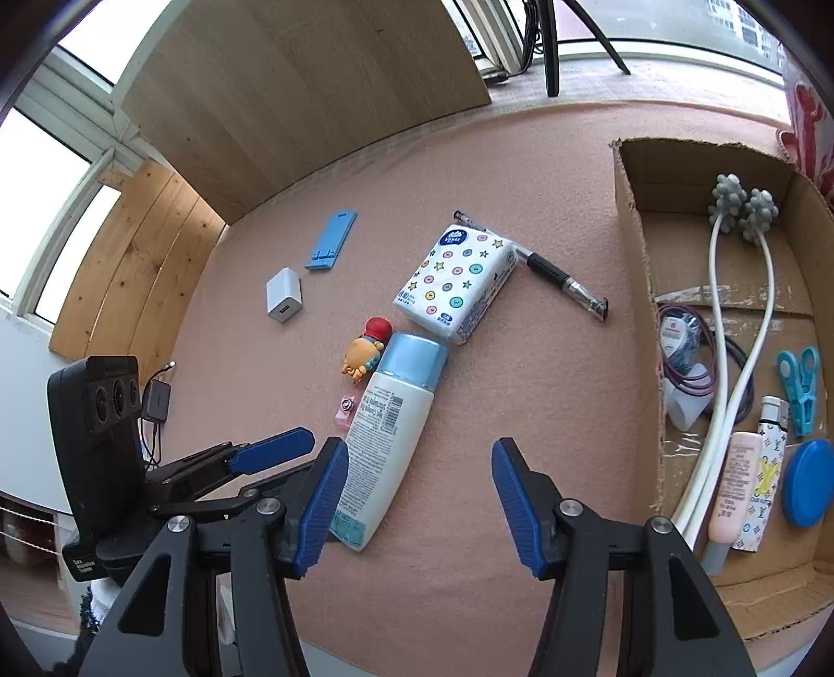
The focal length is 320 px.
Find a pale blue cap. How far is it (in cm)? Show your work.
Position in the image: (415, 360)
Edges: (385, 348), (441, 369)
Span in pixels = √((441 − 385)² + (369 − 348)²) = 60 px
Physical span ≈ 3.8 cm
Depth = focal length × physical span ÷ span in pixels = 320 × 3.8 ÷ 60 = 20.3 cm
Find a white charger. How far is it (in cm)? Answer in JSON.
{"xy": [285, 287], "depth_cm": 29.8}
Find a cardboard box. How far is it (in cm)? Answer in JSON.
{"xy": [667, 259], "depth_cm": 15.3}
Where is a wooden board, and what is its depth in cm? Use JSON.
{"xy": [322, 99], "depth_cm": 32.0}
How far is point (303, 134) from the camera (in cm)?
37.2
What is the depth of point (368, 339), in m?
0.232
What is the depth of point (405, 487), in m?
0.196
